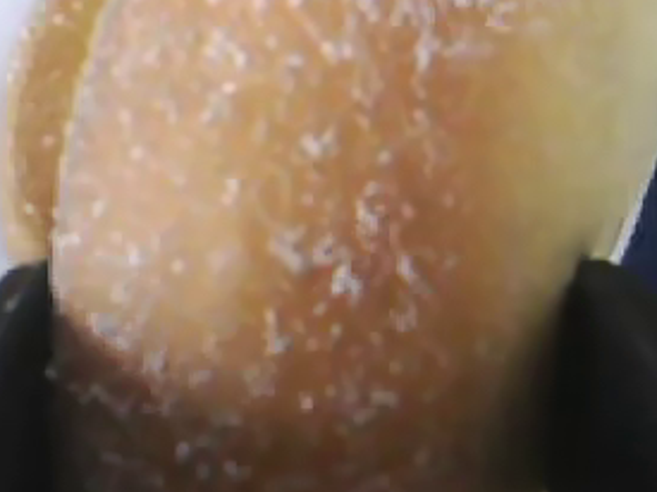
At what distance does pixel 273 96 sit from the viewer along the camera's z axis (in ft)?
0.310

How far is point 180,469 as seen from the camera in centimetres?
10.0

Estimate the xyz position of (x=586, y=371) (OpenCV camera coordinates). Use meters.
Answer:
(0.023, 0.011, 0.105)

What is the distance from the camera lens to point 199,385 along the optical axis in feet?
0.318

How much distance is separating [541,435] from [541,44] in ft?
0.120

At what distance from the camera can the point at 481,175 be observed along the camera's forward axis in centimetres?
9.7

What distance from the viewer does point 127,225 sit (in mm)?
97

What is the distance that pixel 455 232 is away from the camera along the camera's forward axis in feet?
0.317

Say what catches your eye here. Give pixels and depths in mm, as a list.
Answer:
- bread (350,189): 95 mm

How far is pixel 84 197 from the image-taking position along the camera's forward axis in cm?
10.0

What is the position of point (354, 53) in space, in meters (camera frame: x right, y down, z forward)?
(0.002, -0.016, 0.095)

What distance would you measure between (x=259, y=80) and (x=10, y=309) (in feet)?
0.103

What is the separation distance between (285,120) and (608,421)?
0.121ft

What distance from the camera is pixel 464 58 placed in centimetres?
9.7
